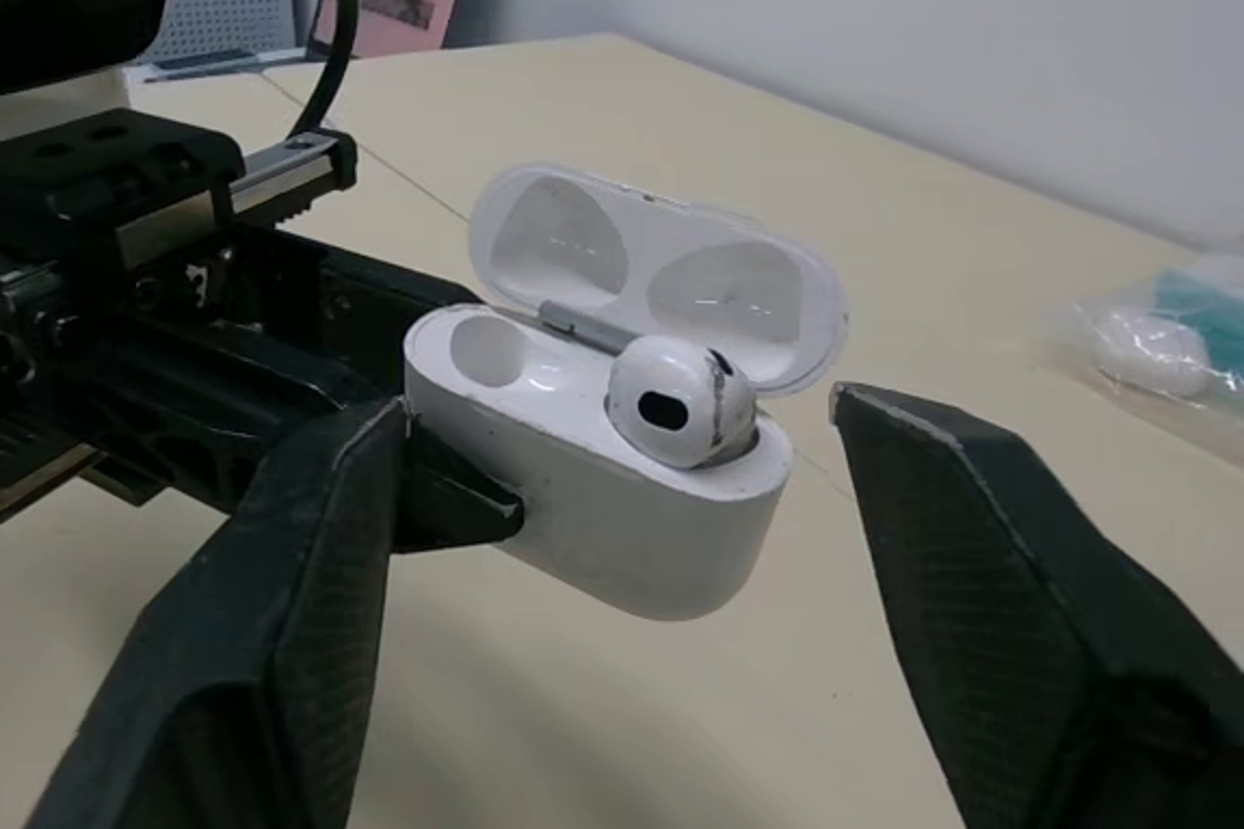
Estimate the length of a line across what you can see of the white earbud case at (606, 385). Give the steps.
Physical size ≈ 5.0 cm
Endpoints: (535, 563), (680, 204)
Size in the image = sqrt((680 - 535)^2 + (563 - 204)^2) = 387 px
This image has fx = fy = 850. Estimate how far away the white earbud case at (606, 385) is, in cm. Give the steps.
Depth = focal length * physical size / size in the image = 850 * 5.0 / 387 = 11.0 cm
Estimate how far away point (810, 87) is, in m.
0.760
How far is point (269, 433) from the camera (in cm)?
10.9
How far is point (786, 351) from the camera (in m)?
0.108
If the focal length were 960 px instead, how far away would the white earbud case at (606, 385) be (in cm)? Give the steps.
Depth = focal length * physical size / size in the image = 960 * 5.0 / 387 = 12.4 cm
